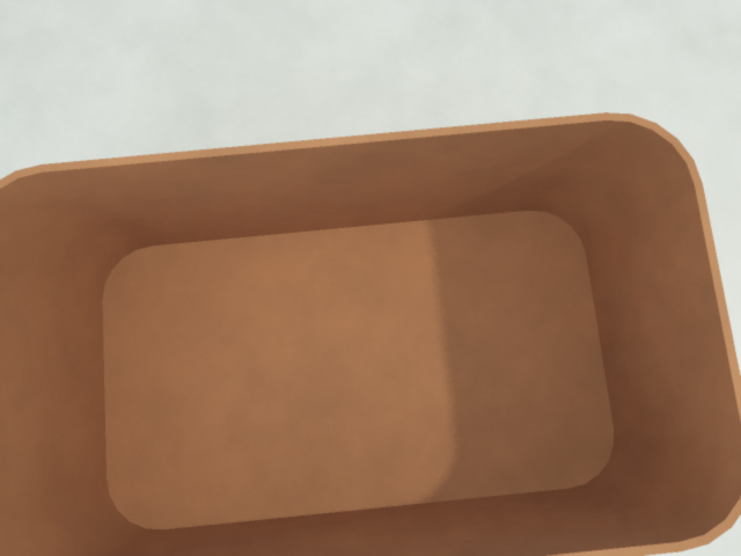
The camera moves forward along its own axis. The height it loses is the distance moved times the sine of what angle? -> 80°
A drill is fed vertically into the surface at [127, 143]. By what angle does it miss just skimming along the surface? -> 90°
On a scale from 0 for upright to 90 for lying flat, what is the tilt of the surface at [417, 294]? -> 90°
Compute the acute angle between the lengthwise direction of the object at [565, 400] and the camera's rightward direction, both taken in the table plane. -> 6°
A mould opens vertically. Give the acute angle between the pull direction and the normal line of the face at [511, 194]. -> 90°
